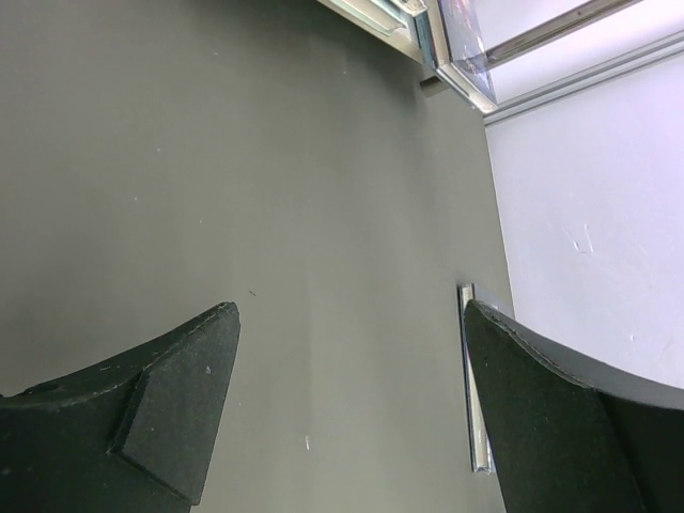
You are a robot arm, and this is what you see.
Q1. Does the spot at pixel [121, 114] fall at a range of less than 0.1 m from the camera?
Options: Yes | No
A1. No

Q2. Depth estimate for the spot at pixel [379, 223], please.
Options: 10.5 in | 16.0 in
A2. 16.0 in

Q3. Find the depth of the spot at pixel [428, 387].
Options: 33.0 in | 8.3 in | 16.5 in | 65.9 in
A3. 16.5 in

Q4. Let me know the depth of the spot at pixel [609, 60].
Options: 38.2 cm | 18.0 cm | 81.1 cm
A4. 81.1 cm

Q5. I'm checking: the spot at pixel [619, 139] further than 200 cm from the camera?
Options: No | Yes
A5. No

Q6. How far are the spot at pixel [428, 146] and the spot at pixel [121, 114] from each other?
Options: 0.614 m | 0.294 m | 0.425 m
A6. 0.425 m

